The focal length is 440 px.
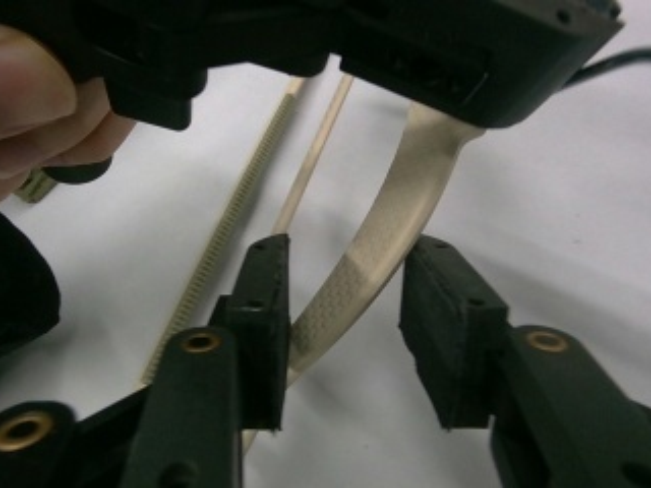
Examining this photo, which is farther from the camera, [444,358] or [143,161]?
[143,161]

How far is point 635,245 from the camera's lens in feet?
0.41

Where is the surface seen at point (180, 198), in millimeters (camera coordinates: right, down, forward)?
(-76, -24, 228)

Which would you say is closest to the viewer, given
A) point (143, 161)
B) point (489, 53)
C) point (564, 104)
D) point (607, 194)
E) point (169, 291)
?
point (489, 53)

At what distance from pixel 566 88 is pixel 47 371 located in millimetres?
247

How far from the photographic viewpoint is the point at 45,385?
0.19m

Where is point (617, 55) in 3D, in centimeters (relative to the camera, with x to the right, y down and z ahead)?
(10.5, -6.8, 16.3)

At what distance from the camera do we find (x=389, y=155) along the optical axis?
7.20 inches

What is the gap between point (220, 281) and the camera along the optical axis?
0.18 metres

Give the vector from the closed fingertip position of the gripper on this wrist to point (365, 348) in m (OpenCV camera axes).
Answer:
(0.008, 0.025, 0.029)

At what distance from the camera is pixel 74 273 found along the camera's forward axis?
0.23m

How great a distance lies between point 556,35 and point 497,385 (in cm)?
5.6

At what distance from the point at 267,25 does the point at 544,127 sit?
0.417 ft

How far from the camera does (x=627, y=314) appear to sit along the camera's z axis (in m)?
0.12

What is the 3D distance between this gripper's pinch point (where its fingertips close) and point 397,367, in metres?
0.04

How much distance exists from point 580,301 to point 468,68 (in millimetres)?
79

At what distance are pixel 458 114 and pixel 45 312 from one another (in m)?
0.19

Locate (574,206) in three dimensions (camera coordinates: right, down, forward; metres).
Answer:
(0.077, -0.012, 0.138)

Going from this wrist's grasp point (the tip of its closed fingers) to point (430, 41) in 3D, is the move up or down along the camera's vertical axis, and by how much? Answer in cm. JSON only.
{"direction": "up", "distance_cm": 4.3}

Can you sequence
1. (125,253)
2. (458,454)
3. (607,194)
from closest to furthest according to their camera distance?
(458,454), (607,194), (125,253)

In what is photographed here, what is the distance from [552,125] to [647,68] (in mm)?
36

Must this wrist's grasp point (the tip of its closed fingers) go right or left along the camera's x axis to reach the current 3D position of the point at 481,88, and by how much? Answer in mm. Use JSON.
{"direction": "right", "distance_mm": 23}

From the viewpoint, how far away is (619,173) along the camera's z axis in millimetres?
139

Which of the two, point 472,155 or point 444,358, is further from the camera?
point 472,155

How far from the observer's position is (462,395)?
76 millimetres

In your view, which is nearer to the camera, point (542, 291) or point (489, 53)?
point (489, 53)

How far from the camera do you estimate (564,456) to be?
52 millimetres
